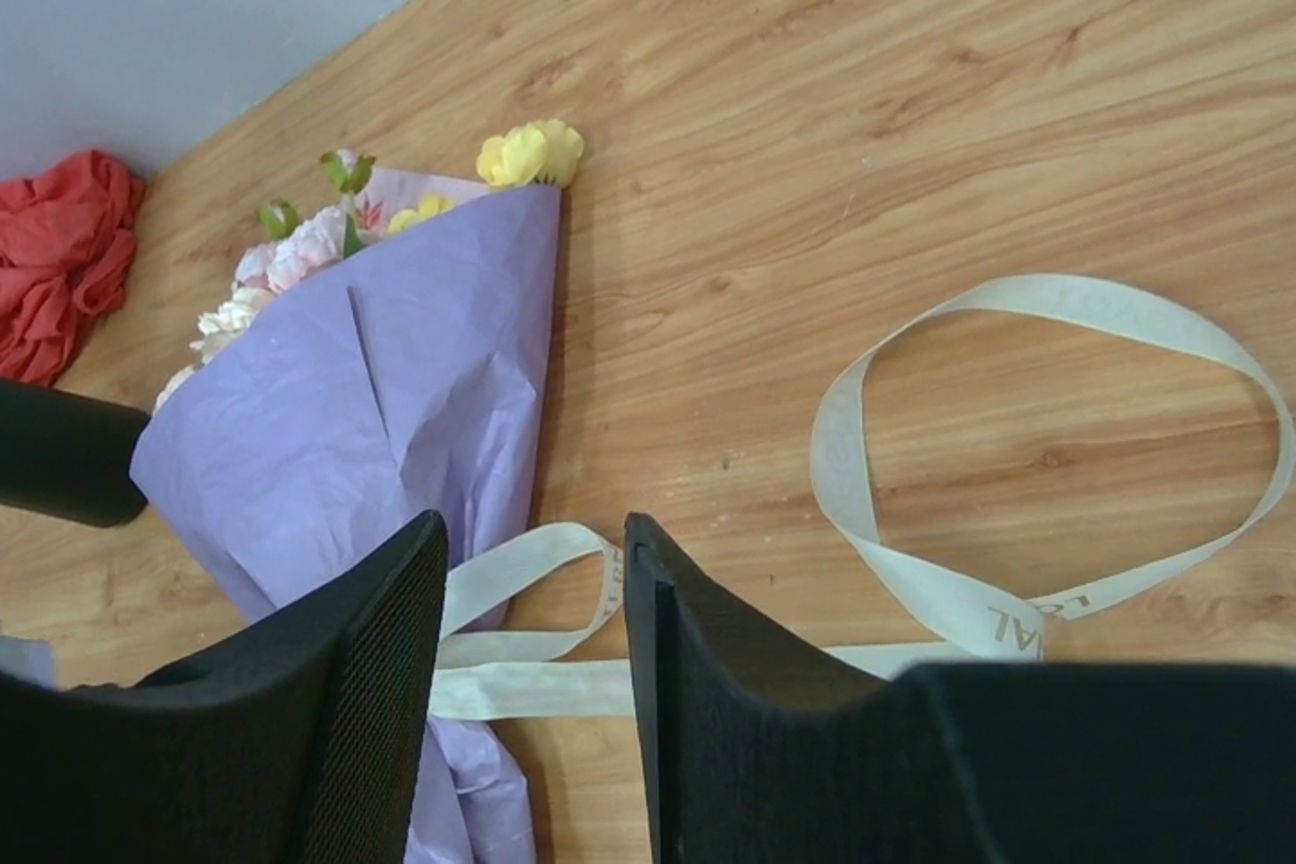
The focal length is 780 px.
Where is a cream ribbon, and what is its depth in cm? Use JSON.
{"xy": [497, 683], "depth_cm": 31.5}
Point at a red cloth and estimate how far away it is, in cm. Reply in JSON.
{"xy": [36, 269], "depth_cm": 70.3}
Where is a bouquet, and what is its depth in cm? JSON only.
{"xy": [348, 414], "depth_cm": 35.2}
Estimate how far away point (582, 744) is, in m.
0.34
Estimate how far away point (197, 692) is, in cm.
6.3
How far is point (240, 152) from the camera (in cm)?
67.9
